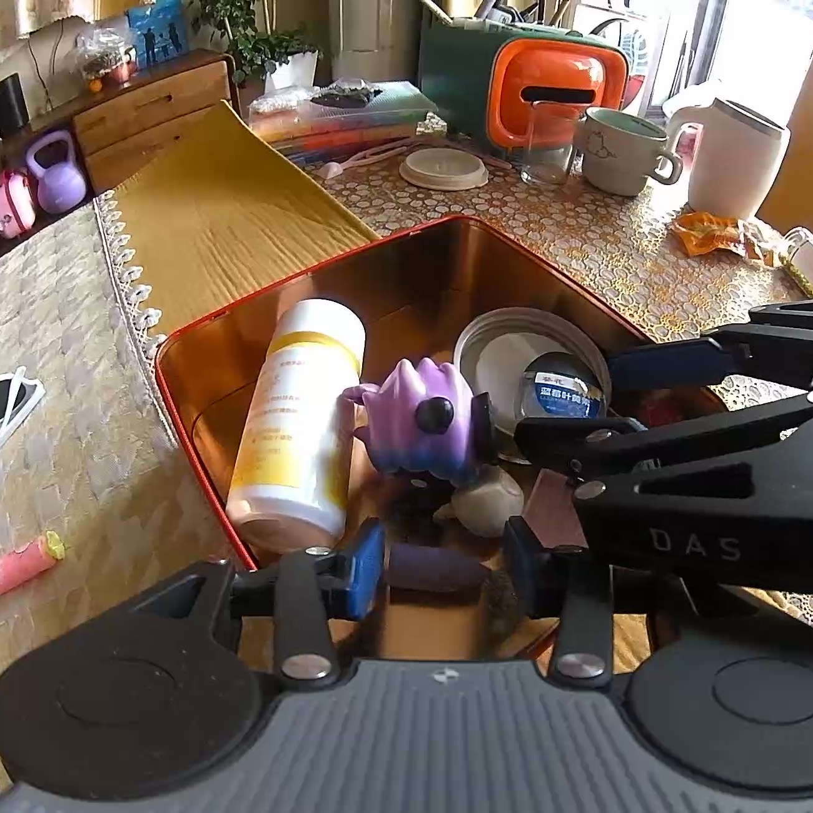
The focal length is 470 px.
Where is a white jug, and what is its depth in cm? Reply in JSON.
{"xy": [731, 163], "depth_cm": 34.9}
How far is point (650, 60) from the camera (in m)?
1.55
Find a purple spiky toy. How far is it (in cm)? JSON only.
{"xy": [424, 419], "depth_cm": 15.3}
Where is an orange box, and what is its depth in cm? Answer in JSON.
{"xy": [550, 82], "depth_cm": 37.1}
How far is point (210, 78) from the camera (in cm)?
101.2
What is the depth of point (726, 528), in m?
0.07
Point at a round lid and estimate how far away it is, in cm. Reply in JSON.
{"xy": [512, 351], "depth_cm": 22.2}
